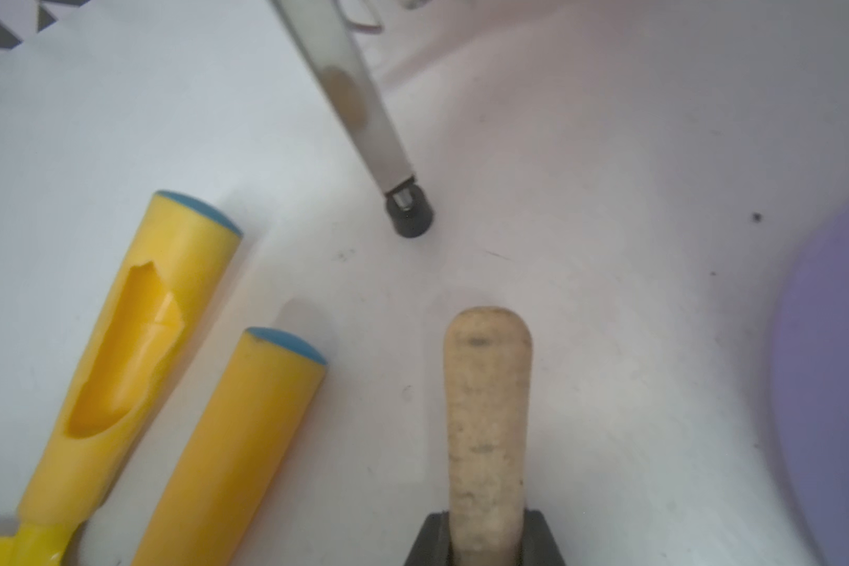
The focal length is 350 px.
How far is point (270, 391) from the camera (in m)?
0.097
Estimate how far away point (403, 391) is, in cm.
11.4
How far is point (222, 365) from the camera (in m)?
0.127
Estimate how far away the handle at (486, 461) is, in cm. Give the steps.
Actual size ≈ 1.7 cm
Edges: (449, 461), (523, 461)
Apparent size = 523 - 449 = 74 px
Depth = focal length * actual size / apparent size = 350 * 1.7 / 74 = 8.0 cm
